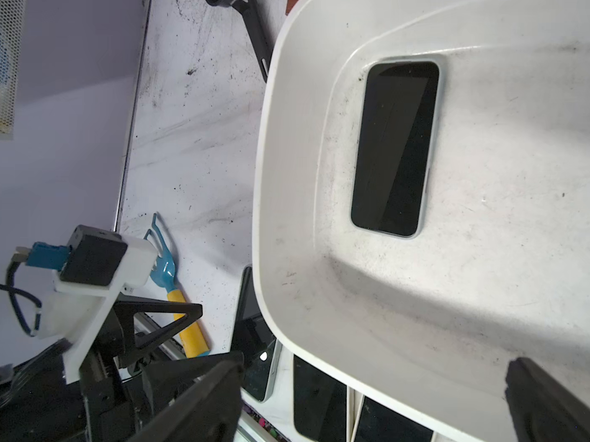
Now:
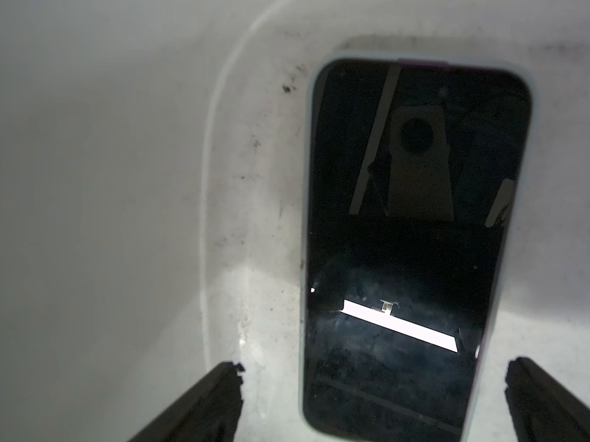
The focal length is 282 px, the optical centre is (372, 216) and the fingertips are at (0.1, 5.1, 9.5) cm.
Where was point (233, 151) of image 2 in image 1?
[338, 102]
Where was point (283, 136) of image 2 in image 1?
[356, 96]
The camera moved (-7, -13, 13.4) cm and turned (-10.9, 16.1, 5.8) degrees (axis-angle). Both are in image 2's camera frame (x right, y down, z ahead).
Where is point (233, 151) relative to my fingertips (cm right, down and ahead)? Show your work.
Match in image 1: (338, 102)
Lens distortion: small, but non-square pixels can throw off triangulation
Depth by eye: about 11.4 cm
Right of the camera = (x - centre x) * depth / focal length = (233 - 372) * 11.4 / 282 = -5.6 cm
Down from the camera = (y - centre y) * depth / focal length = (151 - 216) * 11.4 / 282 = -2.6 cm
From the fingertips = (right, down, depth) - fingertips = (-5.6, -2.6, 11.4) - (0.1, 5.1, 9.5) = (-5.7, -7.7, 1.9) cm
Would closing now pinch that exact spot? no
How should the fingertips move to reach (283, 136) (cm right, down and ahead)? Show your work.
Match in image 1: (356, 96)
Lens distortion: small, but non-square pixels can throw off triangulation
Depth by eye: about 11.0 cm
Right of the camera: about -3.5 cm
Down from the camera: about -2.9 cm
From the fingertips = (right, down, depth) - fingertips = (-3.5, -2.9, 11.0) - (0.1, 5.1, 9.5) = (-3.6, -8.0, 1.5) cm
Would closing now pinch that exact spot? no
